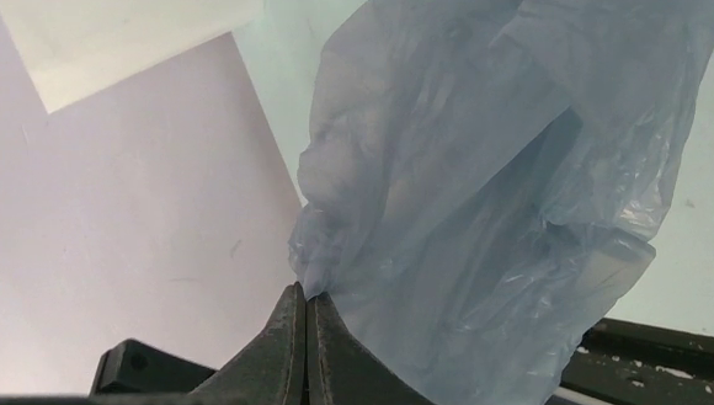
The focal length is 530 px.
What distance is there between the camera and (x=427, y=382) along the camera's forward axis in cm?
16.9

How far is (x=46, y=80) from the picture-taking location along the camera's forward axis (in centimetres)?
52.9

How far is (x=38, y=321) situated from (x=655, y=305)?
75.0 cm

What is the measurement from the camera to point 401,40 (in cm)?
17.0

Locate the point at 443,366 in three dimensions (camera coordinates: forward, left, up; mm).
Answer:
(171, -28, -53)

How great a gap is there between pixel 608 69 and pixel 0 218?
783mm

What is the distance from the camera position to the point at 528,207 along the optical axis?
0.182 metres

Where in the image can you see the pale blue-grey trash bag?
(500, 165)

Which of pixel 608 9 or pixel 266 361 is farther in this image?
pixel 608 9

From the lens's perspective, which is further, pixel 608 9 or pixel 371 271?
pixel 608 9

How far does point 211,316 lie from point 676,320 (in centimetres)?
65.8

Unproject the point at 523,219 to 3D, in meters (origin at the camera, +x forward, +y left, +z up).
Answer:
(0.181, -0.055, -0.006)

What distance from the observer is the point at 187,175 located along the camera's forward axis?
82.7 cm

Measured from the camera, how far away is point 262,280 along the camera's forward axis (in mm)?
873

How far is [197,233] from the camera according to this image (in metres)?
0.828

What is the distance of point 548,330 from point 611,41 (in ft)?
0.323

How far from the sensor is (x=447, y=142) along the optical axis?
0.521 ft

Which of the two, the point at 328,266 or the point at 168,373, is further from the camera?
the point at 168,373
